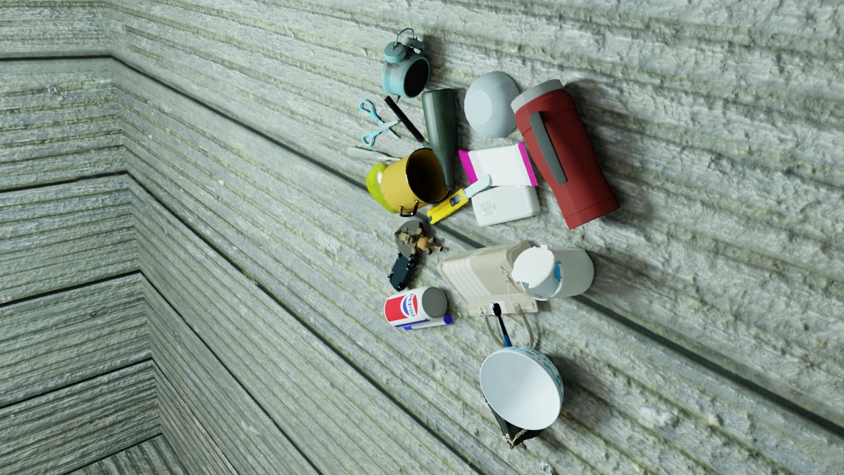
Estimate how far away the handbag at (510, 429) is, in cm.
106.2
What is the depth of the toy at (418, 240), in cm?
116.6
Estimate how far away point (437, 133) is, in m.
1.022
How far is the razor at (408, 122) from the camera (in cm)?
107.7
